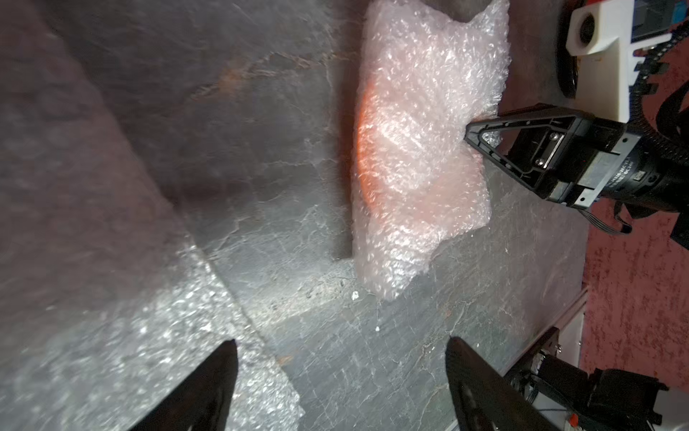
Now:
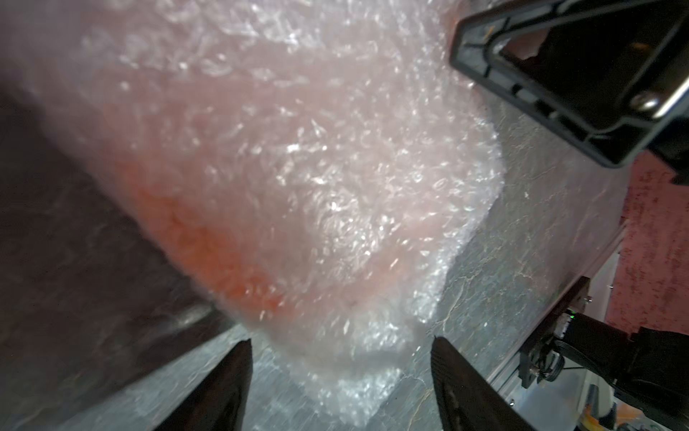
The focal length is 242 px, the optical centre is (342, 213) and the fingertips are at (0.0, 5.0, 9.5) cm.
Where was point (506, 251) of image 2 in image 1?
[492, 289]
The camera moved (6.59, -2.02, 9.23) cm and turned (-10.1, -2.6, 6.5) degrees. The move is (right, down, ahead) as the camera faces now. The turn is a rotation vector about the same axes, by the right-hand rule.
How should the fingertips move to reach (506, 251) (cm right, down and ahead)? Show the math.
In image 1: (492, 289)
Lens distortion: small, but non-square pixels can throw off triangulation
Depth ≈ 23.4 cm
Right of the camera ≈ 15.9 cm
Down from the camera ≈ 3.5 cm
Offset = (right, down, depth) - fingertips = (15.9, 3.5, 23.4) - (0.0, 5.0, 9.5) = (15.9, -1.5, 13.9) cm
Between the fingers? no
